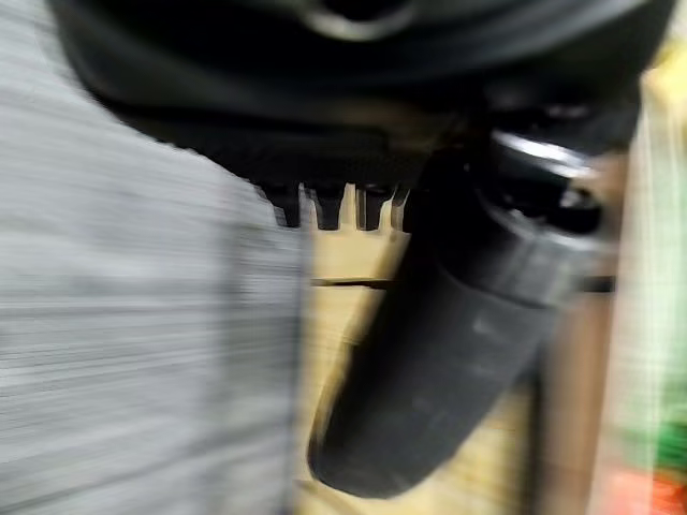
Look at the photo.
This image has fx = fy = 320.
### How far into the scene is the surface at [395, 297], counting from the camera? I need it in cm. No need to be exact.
7 cm

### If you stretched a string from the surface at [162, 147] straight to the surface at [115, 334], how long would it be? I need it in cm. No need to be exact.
34 cm

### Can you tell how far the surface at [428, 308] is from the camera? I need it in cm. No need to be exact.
6 cm

